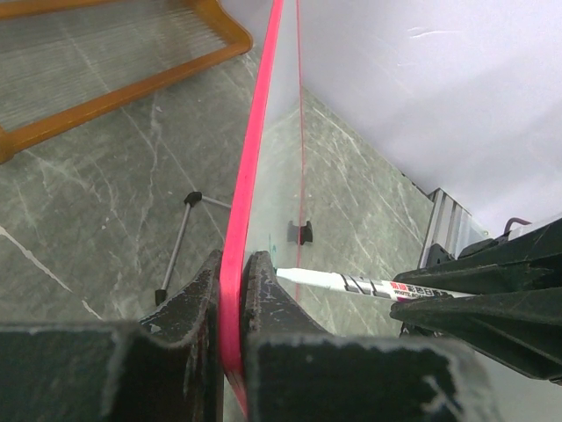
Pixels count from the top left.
Q1. i need the depth for the spot at (2, 27)
A1. 44 cm

Q2. Camera-to-spot at (424, 189) range?
A2. 85 cm

Q3. what is distance of the spot at (219, 319) to the camera
A3. 8 cm

Q4. Is the spot at (482, 54) or the spot at (558, 335) the nearer one?
A4. The spot at (558, 335)

Q5. For the log: distance between the spot at (83, 47) and the spot at (558, 335)?
A5. 58 cm

Q6. Please report the distance between the lens and the spot at (479, 92).
A6. 71 cm

Q7. Compute the depth of the spot at (83, 47) in camera coordinates.
A7. 50 cm

